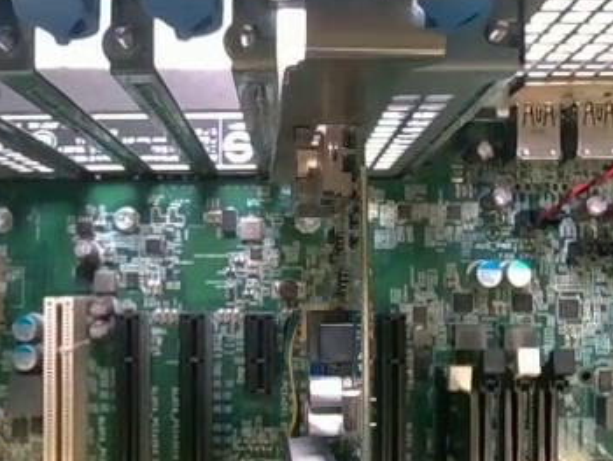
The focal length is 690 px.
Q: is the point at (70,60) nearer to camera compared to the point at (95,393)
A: yes
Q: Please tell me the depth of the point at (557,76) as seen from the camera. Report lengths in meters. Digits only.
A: 0.190
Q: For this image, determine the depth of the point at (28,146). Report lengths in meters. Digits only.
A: 0.177
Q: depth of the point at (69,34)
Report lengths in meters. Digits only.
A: 0.109
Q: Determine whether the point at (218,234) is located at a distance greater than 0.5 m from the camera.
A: no
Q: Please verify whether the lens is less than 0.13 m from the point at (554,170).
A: no
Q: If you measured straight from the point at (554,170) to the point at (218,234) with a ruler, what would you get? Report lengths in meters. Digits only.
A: 0.109
